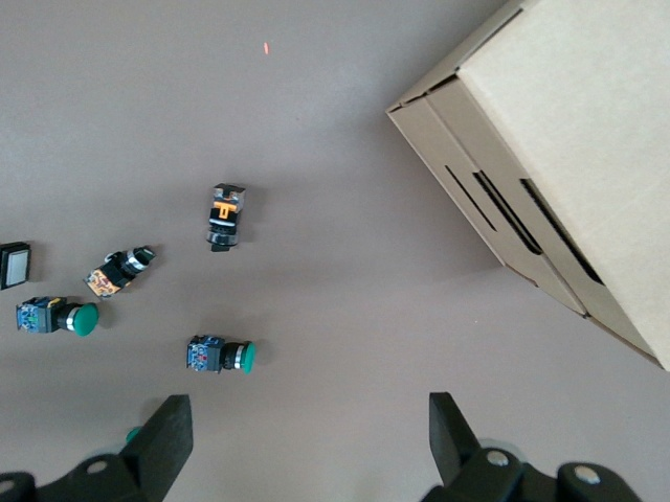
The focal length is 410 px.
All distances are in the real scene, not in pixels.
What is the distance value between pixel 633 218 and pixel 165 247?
45.4cm

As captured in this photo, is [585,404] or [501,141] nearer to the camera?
[501,141]

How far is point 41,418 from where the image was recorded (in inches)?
21.00

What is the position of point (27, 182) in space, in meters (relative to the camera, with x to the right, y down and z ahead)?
(-0.353, -0.080, 0.458)

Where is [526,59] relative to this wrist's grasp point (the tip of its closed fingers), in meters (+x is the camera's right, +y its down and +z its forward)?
(0.111, -0.162, 0.049)

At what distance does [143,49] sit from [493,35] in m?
0.38

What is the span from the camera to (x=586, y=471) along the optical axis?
95 millimetres

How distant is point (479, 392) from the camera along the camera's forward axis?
55.3 cm

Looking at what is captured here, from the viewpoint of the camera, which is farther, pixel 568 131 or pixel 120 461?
pixel 568 131

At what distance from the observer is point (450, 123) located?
11.35 inches

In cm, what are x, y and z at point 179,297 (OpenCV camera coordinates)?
(-19.6, 5.6, 50.0)

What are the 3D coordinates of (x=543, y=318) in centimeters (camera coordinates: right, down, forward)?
(27.1, 8.7, 52.9)

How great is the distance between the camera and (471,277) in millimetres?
511

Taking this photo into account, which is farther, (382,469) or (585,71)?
(382,469)

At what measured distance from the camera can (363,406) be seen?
550mm

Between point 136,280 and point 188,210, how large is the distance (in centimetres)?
11.1

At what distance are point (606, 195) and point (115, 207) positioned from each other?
478mm

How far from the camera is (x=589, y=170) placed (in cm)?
22.9

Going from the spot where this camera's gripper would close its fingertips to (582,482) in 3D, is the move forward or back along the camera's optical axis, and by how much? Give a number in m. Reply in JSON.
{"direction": "back", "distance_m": 0.072}

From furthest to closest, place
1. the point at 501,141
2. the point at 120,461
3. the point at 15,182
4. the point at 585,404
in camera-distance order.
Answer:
the point at 585,404
the point at 15,182
the point at 501,141
the point at 120,461

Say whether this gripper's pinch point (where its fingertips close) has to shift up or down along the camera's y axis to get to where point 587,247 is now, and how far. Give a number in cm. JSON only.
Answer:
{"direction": "up", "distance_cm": 6.3}

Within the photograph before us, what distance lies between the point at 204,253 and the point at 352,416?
0.29 m

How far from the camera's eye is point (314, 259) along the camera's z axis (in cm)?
49.6

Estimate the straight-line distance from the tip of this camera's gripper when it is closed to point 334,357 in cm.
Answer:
37.5

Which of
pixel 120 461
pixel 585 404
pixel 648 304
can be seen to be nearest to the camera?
pixel 120 461

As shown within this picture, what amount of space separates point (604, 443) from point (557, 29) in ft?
2.00

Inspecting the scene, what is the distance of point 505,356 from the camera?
54.1 cm
